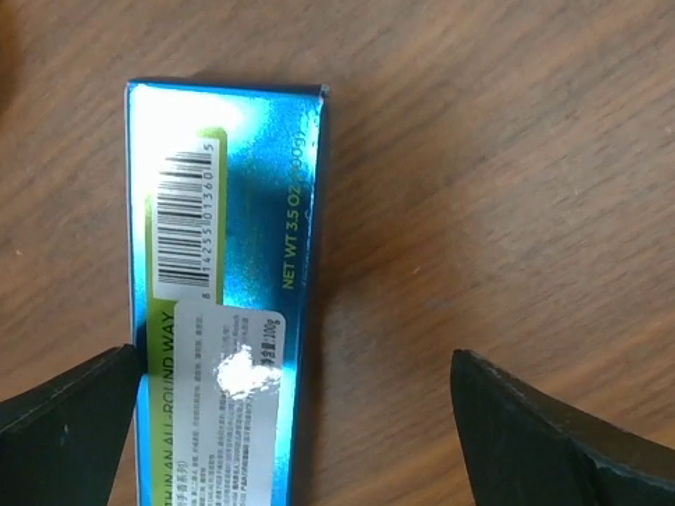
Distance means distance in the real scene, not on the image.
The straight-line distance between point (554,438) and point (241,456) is 9.8 cm.
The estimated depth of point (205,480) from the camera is 15.8 cm.
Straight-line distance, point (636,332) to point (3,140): 21.6 cm.
